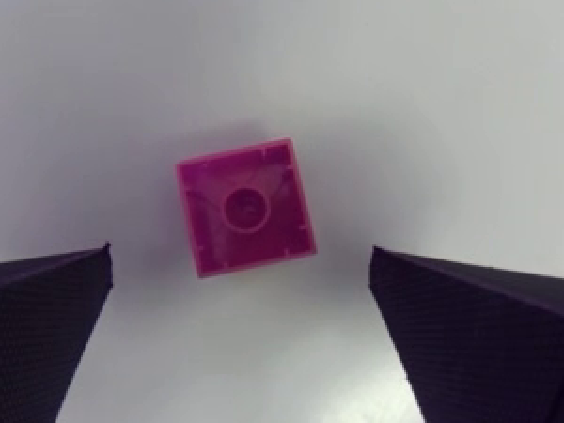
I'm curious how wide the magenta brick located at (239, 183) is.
~3.1cm
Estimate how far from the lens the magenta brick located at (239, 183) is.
~11.5cm
